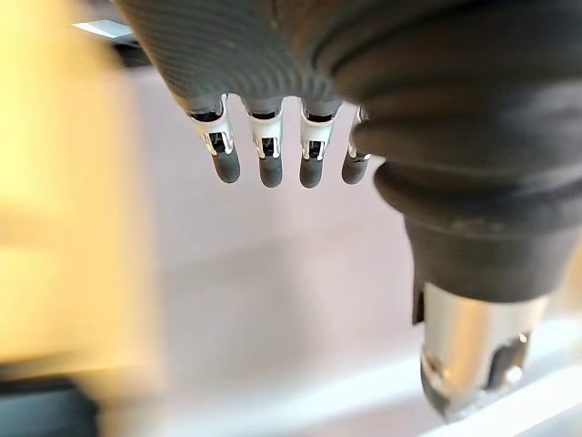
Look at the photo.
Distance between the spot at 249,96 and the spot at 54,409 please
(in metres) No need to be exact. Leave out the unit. 0.17
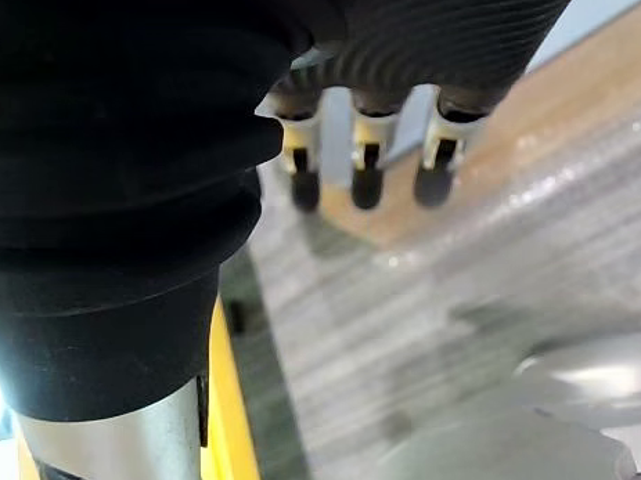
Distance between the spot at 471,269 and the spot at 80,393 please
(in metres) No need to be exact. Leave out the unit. 0.60
